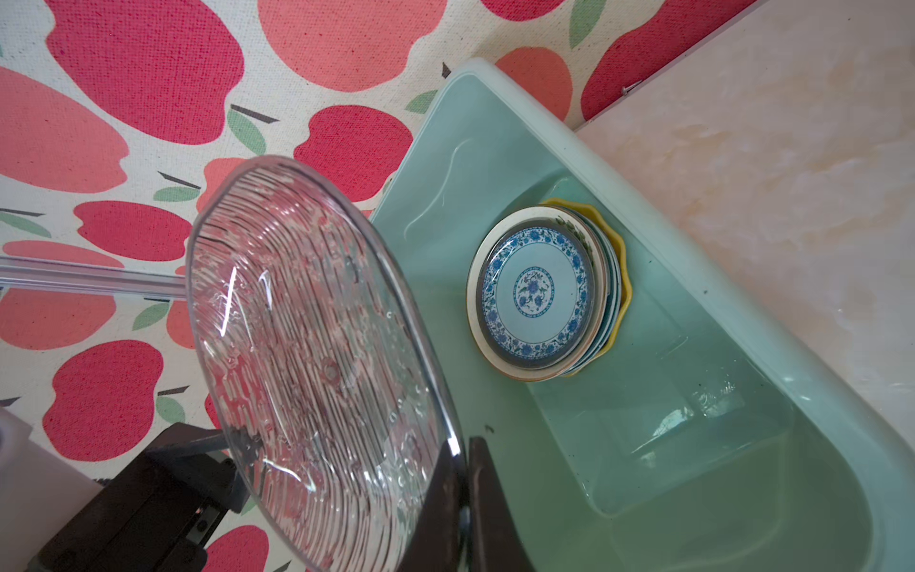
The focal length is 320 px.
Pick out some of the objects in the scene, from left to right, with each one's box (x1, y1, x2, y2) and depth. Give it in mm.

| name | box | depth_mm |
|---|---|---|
| blue floral plate | [468, 206, 608, 381] | 358 |
| yellow scalloped plate | [543, 198, 633, 363] | 349 |

